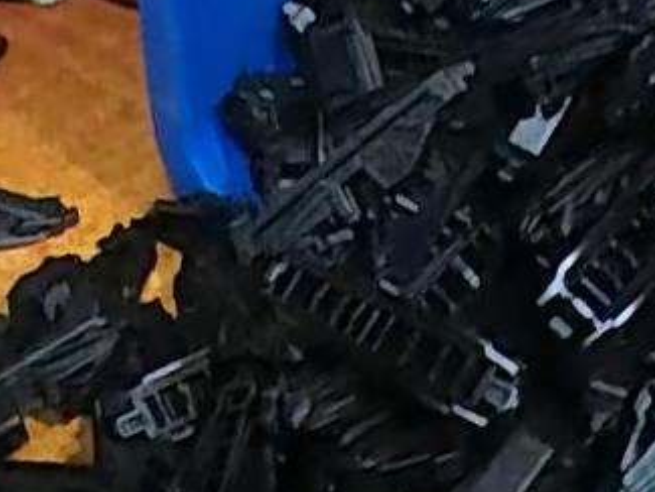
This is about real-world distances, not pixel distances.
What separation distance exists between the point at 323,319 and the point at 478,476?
55 millimetres

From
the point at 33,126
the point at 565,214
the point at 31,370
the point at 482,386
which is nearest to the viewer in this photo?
the point at 482,386

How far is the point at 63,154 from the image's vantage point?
0.50 m

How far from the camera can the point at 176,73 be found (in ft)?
1.34

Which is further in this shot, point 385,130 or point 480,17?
point 480,17

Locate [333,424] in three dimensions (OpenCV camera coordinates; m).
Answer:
(0.001, 0.043, 0.306)

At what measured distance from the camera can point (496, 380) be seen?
28.6 centimetres

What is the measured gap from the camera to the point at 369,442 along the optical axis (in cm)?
30.0

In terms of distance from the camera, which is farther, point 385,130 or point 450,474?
point 385,130

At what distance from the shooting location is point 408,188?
0.35 m

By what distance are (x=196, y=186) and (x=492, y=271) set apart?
120mm

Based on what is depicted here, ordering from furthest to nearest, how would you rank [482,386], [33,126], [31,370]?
[33,126], [31,370], [482,386]

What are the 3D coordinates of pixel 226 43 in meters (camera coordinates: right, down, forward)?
(-0.034, -0.069, 0.427)

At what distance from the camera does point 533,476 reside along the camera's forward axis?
11.95 inches

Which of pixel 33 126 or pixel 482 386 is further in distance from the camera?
pixel 33 126

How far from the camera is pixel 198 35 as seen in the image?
414mm

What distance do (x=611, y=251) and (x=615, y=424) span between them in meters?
0.04

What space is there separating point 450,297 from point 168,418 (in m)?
0.08

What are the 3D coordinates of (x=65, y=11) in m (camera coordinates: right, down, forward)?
(-0.125, -0.112, 0.590)

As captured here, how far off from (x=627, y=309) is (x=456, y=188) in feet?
0.25

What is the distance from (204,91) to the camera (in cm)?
42.2

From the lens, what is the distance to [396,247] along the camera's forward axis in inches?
13.34

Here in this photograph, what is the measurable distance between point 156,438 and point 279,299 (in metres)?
0.05
